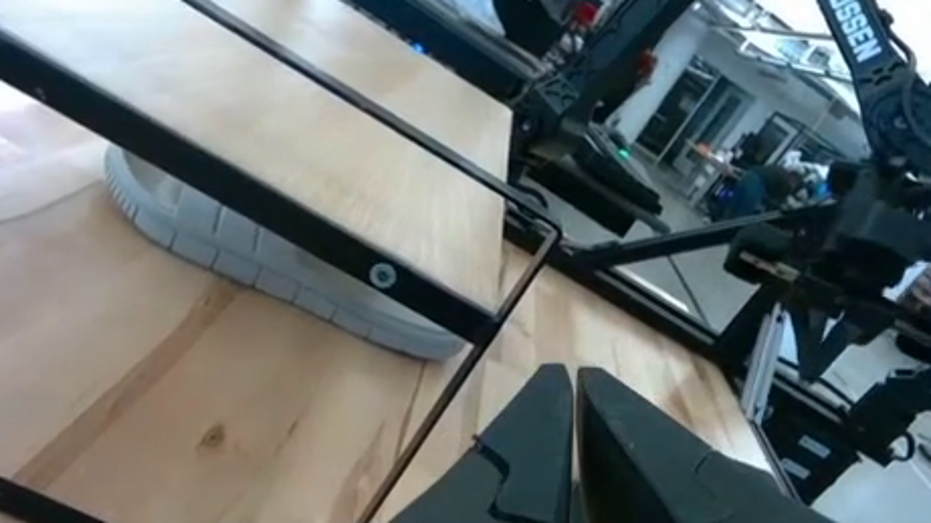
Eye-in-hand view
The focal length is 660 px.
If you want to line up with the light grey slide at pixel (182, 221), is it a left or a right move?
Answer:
Left
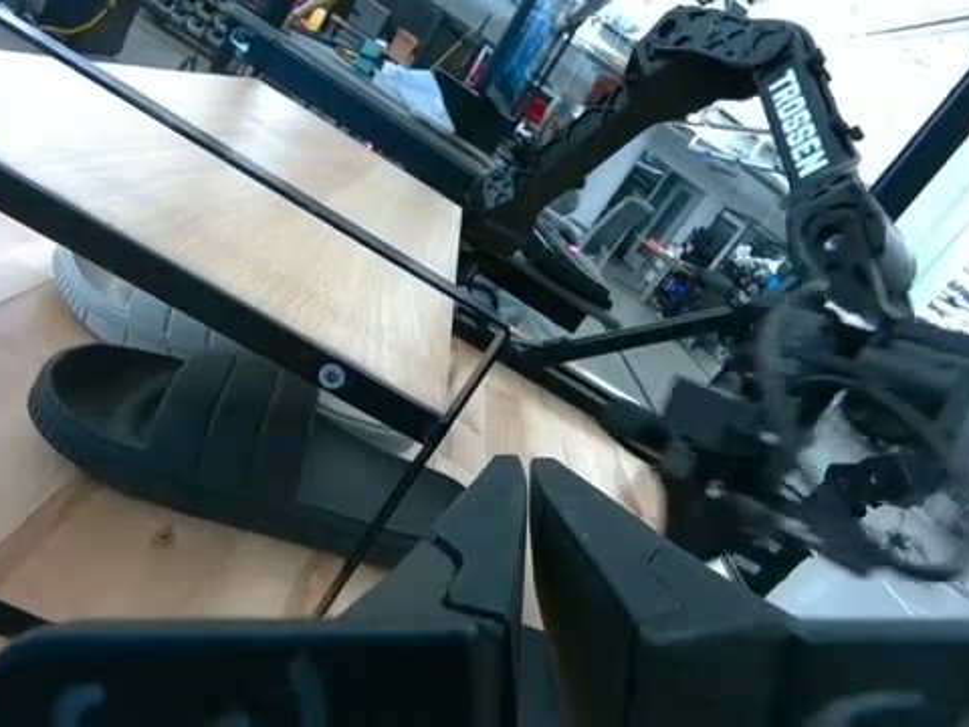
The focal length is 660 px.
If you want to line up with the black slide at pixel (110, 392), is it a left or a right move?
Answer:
Left
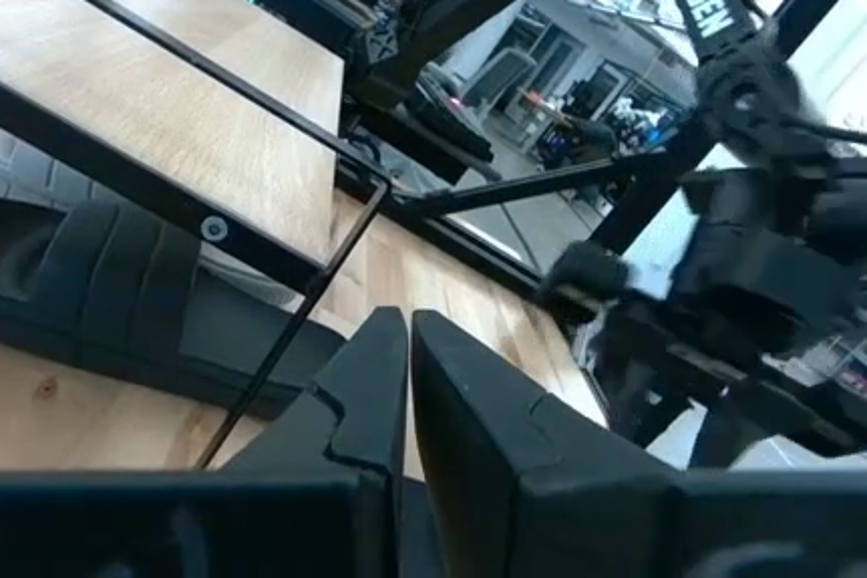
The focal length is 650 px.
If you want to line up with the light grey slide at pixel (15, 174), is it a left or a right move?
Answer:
Left
